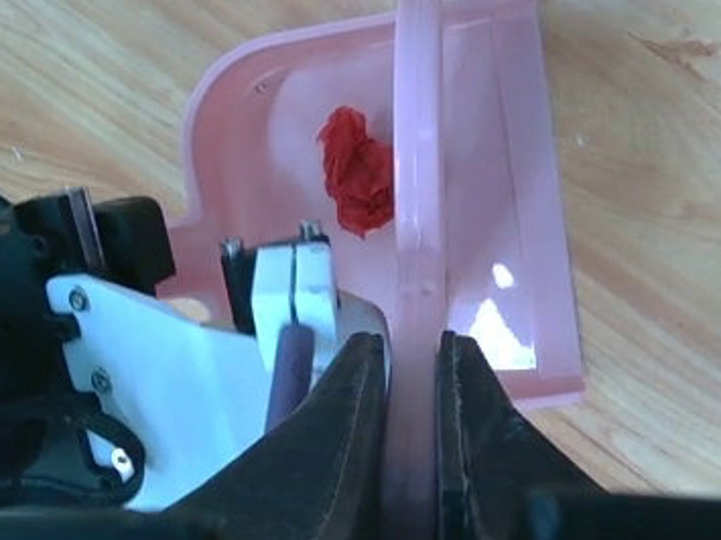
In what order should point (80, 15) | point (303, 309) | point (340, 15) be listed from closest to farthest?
point (303, 309) < point (340, 15) < point (80, 15)

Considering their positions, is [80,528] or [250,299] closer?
[80,528]

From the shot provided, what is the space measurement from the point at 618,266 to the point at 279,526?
250 millimetres

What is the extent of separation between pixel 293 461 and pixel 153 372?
11.1cm

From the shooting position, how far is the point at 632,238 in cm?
29.8

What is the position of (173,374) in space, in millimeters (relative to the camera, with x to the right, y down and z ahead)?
(-40, 22, 190)

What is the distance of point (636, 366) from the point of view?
0.31m

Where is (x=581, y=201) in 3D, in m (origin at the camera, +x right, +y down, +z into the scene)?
(0.078, -0.024, 0.302)

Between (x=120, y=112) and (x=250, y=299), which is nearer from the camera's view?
(x=250, y=299)

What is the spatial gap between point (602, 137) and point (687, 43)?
0.04 meters

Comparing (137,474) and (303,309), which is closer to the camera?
(303,309)

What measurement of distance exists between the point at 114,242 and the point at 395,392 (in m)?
0.12

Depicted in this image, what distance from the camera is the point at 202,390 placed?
18.6 centimetres

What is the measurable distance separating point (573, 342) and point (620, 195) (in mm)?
53

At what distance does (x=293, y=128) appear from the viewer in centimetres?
31.8

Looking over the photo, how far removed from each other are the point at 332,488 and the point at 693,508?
53 millimetres

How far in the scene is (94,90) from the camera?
1.236ft

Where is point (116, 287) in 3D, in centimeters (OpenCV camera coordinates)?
(-5.4, 0.4, 19.9)

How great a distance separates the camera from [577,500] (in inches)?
1.32

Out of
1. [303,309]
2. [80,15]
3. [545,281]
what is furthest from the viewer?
[80,15]

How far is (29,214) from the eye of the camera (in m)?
0.20

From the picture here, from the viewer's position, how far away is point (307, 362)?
16.5 cm

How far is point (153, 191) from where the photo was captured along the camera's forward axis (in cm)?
37.6
